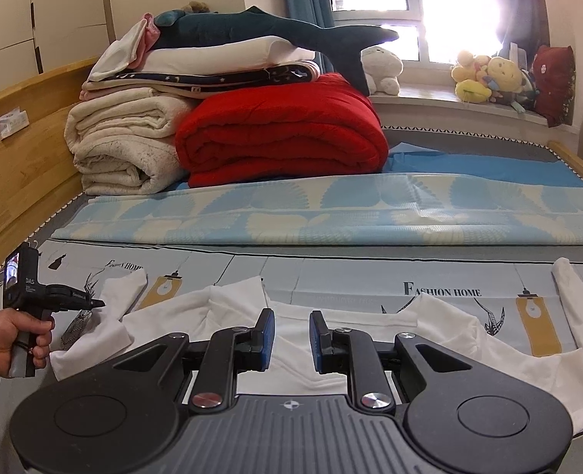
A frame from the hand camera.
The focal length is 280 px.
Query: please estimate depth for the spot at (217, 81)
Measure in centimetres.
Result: 72.1
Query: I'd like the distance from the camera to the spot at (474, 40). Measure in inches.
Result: 48.9
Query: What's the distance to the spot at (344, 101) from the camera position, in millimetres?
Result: 640
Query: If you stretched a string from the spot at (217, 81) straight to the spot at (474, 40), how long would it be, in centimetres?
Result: 167.9
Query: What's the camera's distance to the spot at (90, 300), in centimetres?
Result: 37.4
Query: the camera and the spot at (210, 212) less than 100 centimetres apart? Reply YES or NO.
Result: YES
